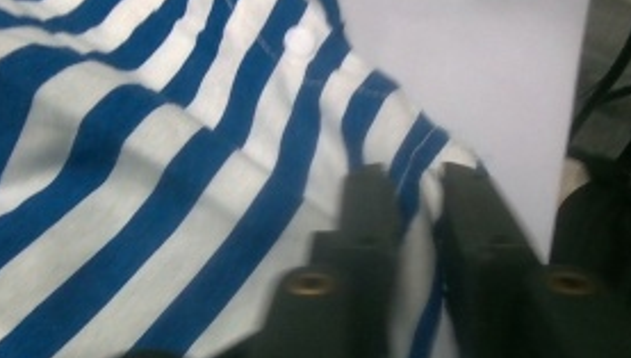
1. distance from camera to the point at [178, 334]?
96 millimeters
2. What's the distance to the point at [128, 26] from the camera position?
146 millimeters
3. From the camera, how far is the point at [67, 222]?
104 millimeters
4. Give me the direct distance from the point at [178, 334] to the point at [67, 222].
32 millimeters
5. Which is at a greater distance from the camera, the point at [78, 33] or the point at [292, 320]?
the point at [78, 33]
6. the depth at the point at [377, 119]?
123 millimeters
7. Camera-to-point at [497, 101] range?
163 millimeters
